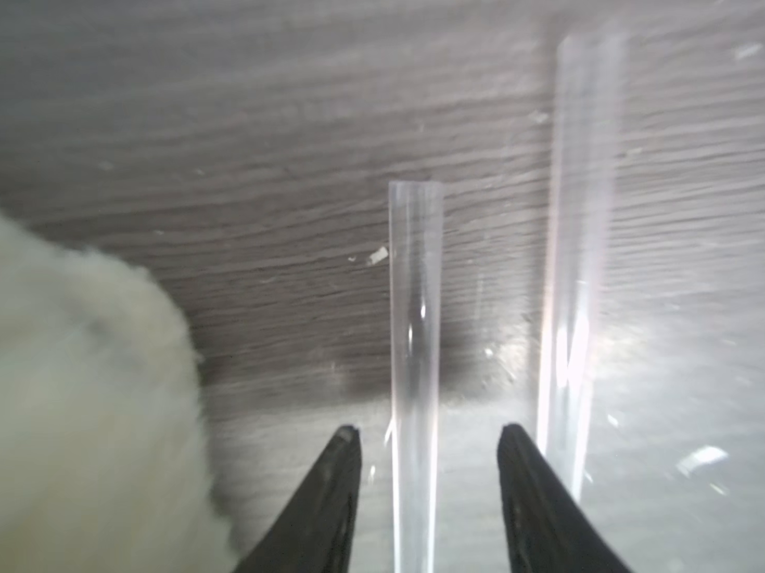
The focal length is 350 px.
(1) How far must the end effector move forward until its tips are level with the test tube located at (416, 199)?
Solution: 4 centimeters
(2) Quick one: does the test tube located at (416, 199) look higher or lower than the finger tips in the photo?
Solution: higher
